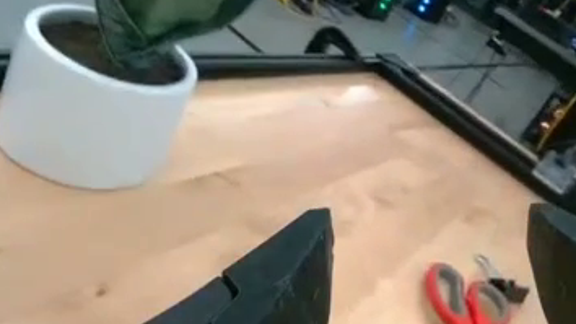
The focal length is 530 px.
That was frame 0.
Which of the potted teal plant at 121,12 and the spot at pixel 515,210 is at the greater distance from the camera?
spot at pixel 515,210
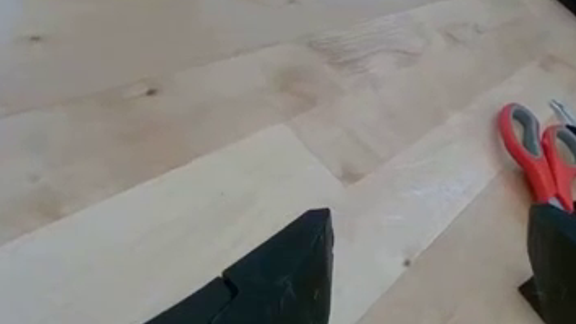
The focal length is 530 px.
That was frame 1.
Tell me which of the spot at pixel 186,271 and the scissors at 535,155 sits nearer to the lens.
spot at pixel 186,271
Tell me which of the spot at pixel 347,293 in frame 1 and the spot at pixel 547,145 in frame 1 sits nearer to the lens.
spot at pixel 347,293 in frame 1
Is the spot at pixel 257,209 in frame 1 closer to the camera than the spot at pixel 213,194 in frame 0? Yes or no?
Yes.
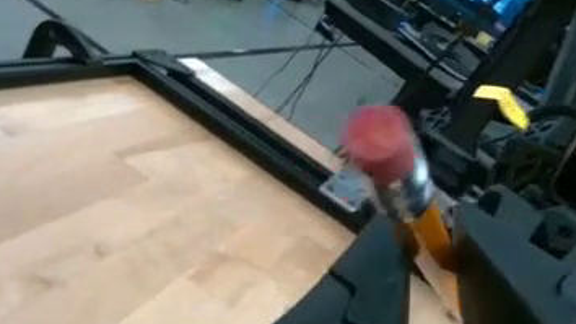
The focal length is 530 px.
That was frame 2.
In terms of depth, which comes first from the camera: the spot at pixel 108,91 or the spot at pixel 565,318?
spot at pixel 565,318
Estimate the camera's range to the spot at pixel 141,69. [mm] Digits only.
684
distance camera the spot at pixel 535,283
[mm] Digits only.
66
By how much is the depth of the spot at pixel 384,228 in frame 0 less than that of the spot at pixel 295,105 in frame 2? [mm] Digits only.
3025
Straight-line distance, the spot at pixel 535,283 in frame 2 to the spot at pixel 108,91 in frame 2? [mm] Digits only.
613
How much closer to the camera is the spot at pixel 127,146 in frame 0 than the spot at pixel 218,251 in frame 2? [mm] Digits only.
160
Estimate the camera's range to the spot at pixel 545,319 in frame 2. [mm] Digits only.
58
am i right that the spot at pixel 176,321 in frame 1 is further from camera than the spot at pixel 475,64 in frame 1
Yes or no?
No.
